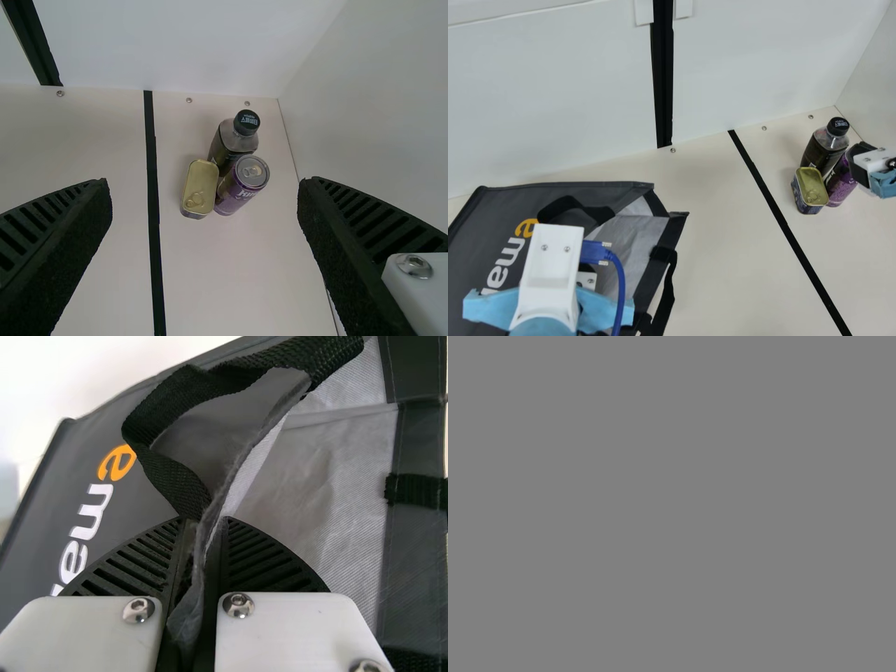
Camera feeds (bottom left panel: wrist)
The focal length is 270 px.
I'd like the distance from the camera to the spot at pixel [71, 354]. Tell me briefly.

Around 368 millimetres.

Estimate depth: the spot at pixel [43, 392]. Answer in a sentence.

The camera is 404 millimetres from the spot at pixel [43, 392].

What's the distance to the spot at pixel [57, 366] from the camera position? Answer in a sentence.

Its depth is about 377 millimetres.

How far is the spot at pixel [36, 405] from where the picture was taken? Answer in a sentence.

The spot at pixel [36, 405] sits about 419 millimetres away.

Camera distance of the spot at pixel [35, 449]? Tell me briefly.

Estimated at 491 millimetres.

